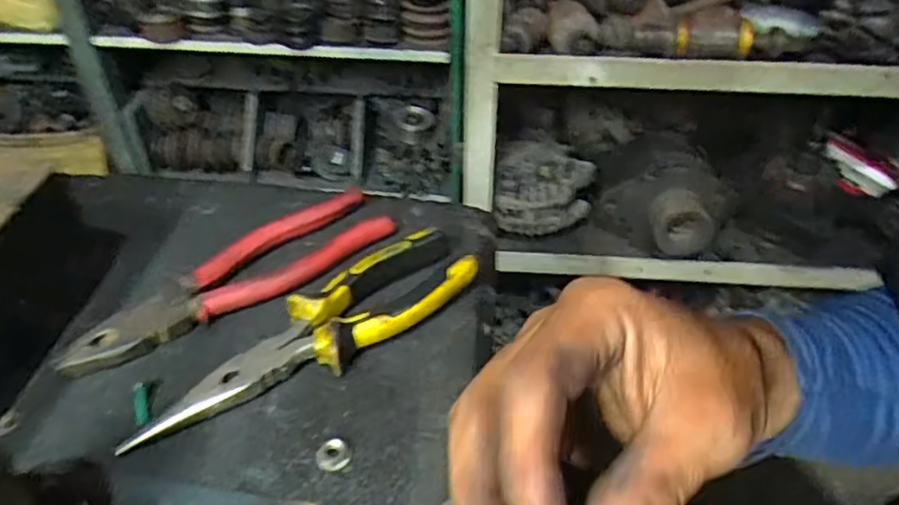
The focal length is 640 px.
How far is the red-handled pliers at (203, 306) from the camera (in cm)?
37.6
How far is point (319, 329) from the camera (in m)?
0.327
